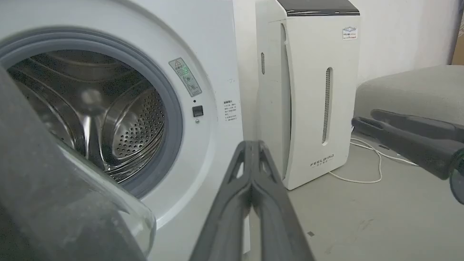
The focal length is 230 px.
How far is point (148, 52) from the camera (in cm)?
41.6
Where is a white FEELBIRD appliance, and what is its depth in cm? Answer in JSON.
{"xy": [309, 96], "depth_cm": 85.6}
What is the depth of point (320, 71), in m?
0.848
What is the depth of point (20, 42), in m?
0.321
